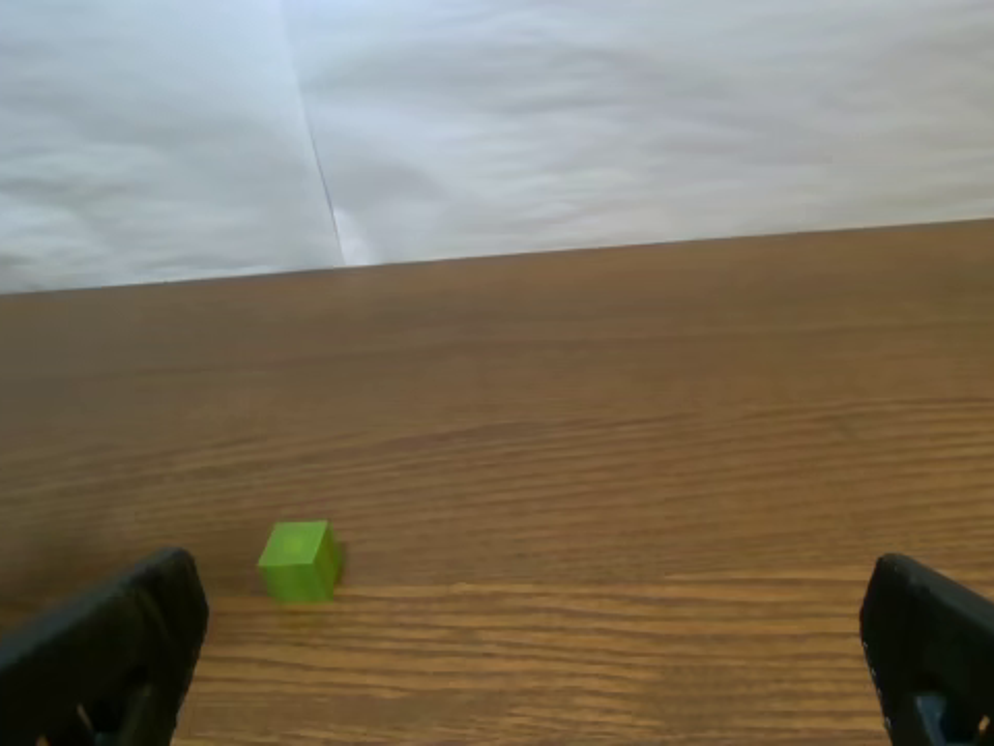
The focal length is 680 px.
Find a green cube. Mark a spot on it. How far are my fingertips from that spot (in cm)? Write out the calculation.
Where the fingertips would meet: at (535, 581), depth ≈ 9.8 cm
Green cube: at (299, 562), depth ≈ 30.3 cm
Ahead = object depth − fingertip depth = 30.3 − 9.8 = 20.5 cm
Right of the fingertips ≈ -10.5 cm
Down from the fingertips ≈ 5.3 cm
Total distance = √(ahead² + right² + down²) = √(20.5² + (-10.5)² + 5.3²) = 23.6 cm
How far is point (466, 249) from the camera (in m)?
0.644
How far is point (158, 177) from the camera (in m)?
0.618
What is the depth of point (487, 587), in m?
0.314
